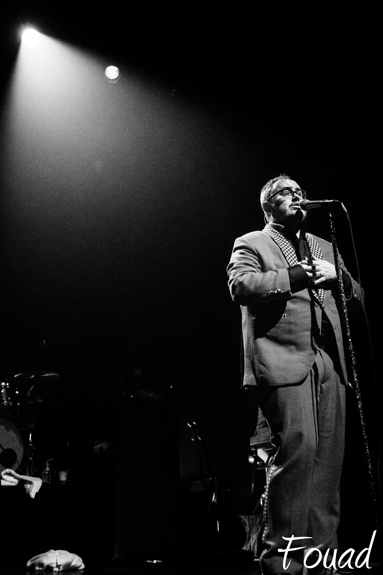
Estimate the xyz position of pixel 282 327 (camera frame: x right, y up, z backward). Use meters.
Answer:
(0.35, -0.16, -1.99)

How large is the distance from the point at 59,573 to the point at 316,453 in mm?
1476

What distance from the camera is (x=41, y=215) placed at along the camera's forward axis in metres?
4.79

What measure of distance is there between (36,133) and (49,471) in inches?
109

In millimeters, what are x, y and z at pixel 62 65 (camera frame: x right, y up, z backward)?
(-1063, 1832, -4242)

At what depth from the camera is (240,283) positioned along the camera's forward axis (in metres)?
2.00

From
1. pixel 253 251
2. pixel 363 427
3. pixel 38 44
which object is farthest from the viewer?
pixel 38 44

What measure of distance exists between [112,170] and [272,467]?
3382 mm

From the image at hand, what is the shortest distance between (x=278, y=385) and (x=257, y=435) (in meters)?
2.08

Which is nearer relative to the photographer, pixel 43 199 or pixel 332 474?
pixel 332 474

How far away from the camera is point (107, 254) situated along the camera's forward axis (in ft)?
16.5

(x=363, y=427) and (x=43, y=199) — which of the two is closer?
(x=363, y=427)

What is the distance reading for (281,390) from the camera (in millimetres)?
1859

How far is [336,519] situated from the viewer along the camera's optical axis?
1823 mm

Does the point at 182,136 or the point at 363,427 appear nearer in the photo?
the point at 363,427

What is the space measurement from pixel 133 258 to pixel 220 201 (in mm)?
1091

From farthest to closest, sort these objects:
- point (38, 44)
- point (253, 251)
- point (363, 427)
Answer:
point (38, 44) → point (253, 251) → point (363, 427)

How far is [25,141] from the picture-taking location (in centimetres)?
438

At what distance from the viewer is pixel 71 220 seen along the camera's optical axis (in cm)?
483

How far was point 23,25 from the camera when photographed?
153 inches

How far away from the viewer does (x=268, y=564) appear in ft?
5.54

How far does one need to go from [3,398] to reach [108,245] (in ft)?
5.50

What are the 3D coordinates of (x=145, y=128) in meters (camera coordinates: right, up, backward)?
(-0.40, 1.39, -4.46)
